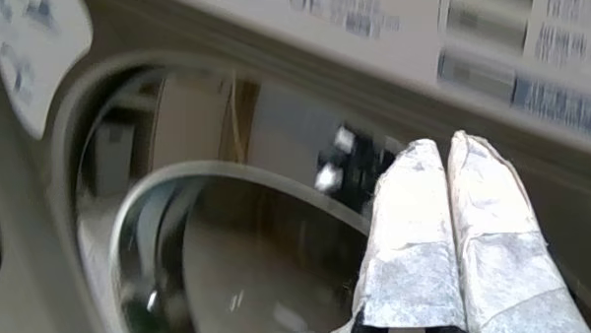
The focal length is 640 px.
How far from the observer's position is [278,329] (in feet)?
1.612

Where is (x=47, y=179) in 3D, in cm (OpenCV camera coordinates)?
(-21.0, 1.2, 58.5)

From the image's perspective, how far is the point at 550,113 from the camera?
21.2 centimetres

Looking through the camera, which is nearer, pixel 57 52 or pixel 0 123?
pixel 57 52

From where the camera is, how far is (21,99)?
53.0 cm

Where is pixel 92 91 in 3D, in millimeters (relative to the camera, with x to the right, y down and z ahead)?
(-131, -49, 443)

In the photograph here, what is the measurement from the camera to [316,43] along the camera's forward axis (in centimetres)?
26.7

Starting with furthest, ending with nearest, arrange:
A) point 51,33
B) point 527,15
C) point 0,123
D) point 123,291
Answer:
point 0,123
point 123,291
point 51,33
point 527,15

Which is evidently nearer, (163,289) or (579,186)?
(579,186)

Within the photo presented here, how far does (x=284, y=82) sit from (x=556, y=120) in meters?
0.132

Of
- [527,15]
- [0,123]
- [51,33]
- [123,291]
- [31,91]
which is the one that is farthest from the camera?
[0,123]

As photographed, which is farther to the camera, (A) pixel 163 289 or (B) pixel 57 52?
(A) pixel 163 289

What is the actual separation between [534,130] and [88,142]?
0.366 m

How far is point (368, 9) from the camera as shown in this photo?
0.241 meters

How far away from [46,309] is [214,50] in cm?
64.6

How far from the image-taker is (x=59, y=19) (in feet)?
1.355

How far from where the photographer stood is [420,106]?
0.818 ft

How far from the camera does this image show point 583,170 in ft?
0.708

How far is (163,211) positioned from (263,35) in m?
0.263

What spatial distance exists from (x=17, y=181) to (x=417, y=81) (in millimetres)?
598

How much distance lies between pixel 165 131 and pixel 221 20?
123 mm

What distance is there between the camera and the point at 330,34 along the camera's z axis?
0.852ft

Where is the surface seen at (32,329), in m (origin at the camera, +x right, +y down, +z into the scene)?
(-0.359, 0.227, 0.938)
